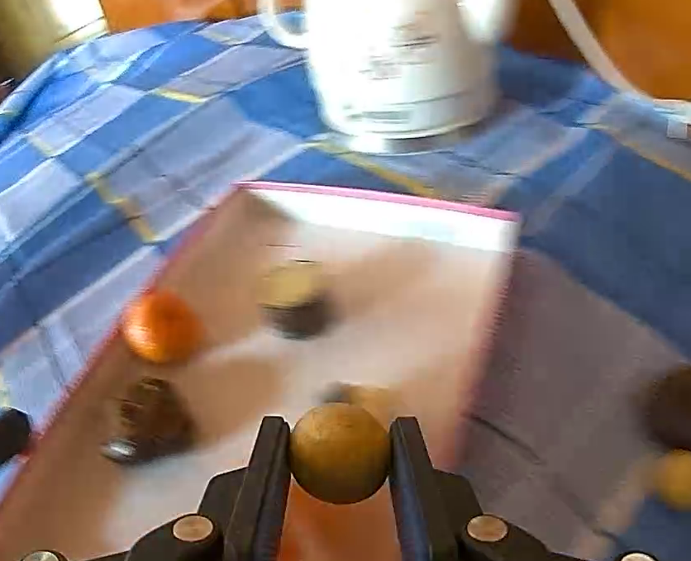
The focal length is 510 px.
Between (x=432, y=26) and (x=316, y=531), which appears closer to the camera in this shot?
(x=316, y=531)

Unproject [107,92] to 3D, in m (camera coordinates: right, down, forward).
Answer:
(-0.358, -0.287, 0.673)

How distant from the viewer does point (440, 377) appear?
0.24 meters

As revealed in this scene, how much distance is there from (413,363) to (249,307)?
0.10m

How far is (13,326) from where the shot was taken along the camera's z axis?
31.9 cm

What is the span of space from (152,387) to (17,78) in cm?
435.9

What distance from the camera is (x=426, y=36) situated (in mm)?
320

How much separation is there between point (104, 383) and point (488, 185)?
271 millimetres

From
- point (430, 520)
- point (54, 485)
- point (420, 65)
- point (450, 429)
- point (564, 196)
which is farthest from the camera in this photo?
point (420, 65)

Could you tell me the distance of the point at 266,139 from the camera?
1.446 feet

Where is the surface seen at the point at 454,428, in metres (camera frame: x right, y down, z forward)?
(0.043, 0.058, 0.190)

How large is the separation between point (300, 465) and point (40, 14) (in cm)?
444.5

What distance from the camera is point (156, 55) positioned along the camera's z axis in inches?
28.42

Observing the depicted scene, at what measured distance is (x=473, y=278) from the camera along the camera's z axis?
277mm

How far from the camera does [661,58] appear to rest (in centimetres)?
34.8

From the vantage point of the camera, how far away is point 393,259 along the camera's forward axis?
11.83 inches

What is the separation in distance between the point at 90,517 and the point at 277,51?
1.900 feet

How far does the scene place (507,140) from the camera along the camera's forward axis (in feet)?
1.22

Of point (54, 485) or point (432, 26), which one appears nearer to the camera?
point (54, 485)

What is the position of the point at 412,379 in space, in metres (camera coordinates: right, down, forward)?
(0.033, 0.048, 0.241)

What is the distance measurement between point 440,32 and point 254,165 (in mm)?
187

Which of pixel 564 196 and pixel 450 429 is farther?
pixel 564 196

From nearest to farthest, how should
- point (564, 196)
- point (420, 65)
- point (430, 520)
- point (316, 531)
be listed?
point (430, 520) < point (316, 531) < point (564, 196) < point (420, 65)
